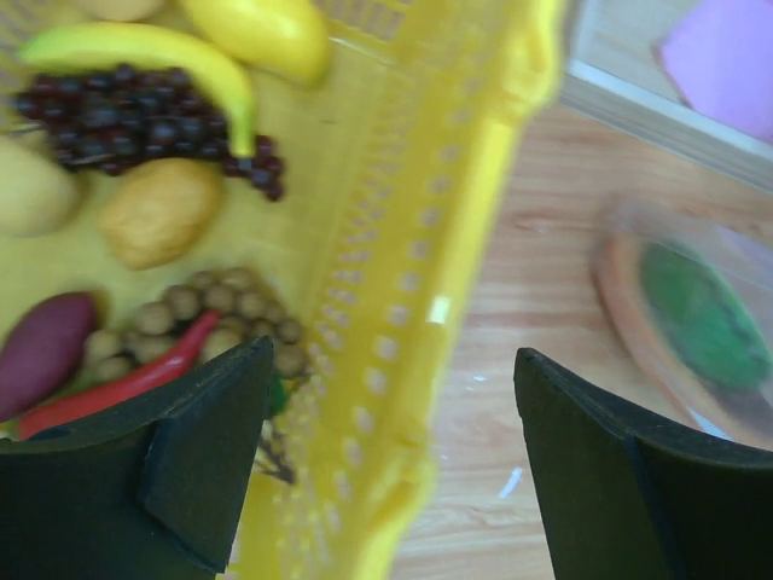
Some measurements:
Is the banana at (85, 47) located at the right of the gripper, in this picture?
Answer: no
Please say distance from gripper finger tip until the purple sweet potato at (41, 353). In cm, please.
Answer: approx. 28.4 centimetres
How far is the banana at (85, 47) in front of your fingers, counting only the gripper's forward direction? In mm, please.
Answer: approx. 253 millimetres
